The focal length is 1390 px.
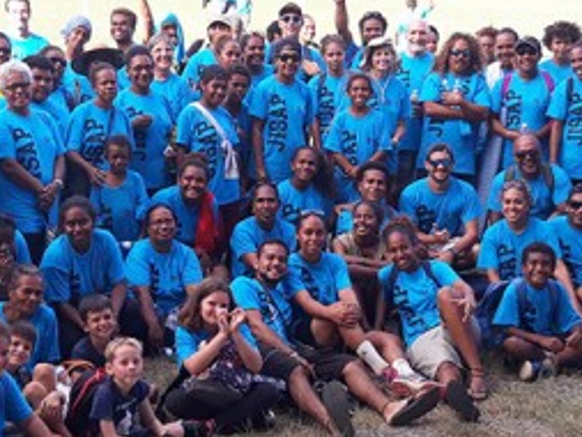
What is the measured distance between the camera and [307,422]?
20.4 feet

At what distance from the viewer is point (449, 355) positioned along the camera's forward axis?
266 inches

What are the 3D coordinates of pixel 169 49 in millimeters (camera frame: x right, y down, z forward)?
(-811, -1123, 9258)

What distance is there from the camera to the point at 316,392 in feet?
20.8

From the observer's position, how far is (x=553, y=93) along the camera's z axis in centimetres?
888

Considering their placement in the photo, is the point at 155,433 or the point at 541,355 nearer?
the point at 155,433

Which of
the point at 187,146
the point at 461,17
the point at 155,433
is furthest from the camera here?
the point at 461,17

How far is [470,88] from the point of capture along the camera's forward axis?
9.08m

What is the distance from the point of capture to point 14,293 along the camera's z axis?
5830 millimetres

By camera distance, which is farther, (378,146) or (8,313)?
(378,146)

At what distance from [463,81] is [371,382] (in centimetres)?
322

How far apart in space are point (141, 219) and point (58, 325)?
108cm

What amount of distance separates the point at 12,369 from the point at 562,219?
3636 mm

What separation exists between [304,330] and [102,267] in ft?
3.48

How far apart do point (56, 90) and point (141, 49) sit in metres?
0.57

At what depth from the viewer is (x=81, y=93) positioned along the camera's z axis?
9023 millimetres

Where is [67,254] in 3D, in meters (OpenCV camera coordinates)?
(-1.10, 0.18, 6.86)

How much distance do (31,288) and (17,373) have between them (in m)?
0.36

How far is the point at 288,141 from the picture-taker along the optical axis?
882 cm

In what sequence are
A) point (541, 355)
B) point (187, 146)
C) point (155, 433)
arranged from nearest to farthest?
point (155, 433)
point (541, 355)
point (187, 146)

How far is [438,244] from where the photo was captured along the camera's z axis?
313 inches

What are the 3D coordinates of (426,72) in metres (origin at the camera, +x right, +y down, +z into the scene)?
(0.94, -1.01, 9.69)

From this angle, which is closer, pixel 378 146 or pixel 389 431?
pixel 389 431
